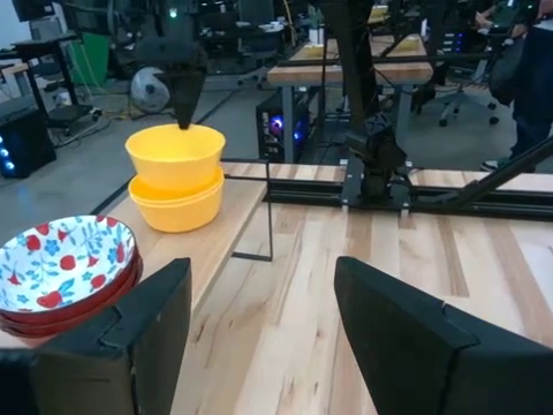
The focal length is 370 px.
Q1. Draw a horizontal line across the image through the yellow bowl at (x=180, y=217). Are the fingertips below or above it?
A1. Below.

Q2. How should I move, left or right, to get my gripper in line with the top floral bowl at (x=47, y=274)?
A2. Left.

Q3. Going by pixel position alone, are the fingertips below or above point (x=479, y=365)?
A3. Above.

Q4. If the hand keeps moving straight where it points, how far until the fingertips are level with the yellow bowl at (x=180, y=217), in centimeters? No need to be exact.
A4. About 31 cm.

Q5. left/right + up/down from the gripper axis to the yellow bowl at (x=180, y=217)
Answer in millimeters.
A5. Left by 72 mm; down by 100 mm.

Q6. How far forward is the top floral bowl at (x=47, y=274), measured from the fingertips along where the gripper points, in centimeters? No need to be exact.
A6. About 20 cm.

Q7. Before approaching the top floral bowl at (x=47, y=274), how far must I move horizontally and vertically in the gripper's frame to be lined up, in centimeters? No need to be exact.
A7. Left by 18 cm; down by 11 cm.

